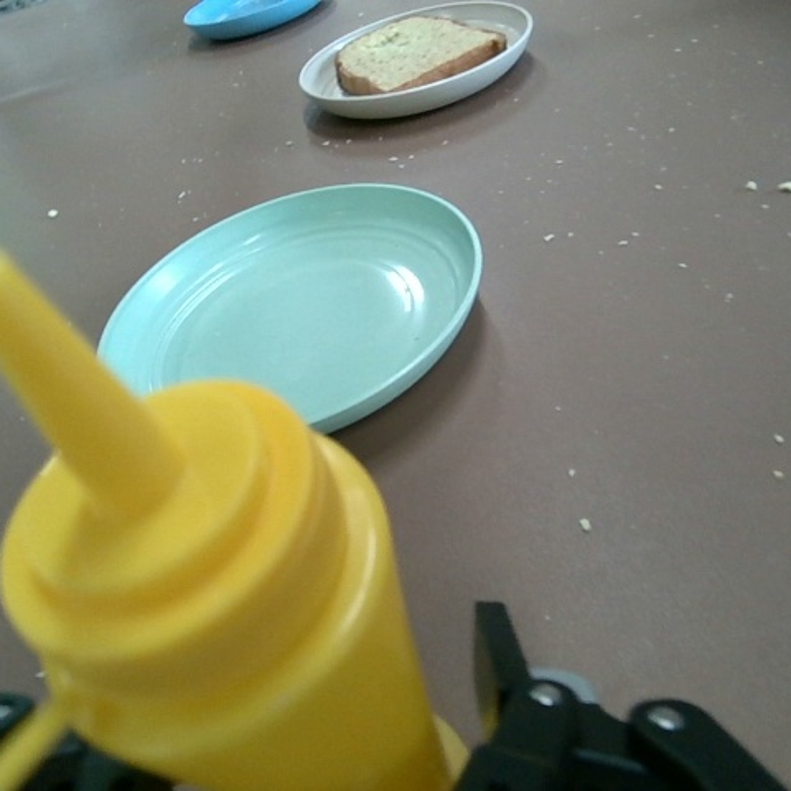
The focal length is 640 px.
the on-screen vertical direction for getting the mint-green plate at (325,295) to the yellow squeeze bottle is down
To line up with the yellow squeeze bottle, the gripper should sidestep left.
the mint-green plate at (325,295) is the destination; in depth from the camera, the yellow squeeze bottle goes farther
Relative to the gripper, the mint-green plate at (325,295) is on the left.
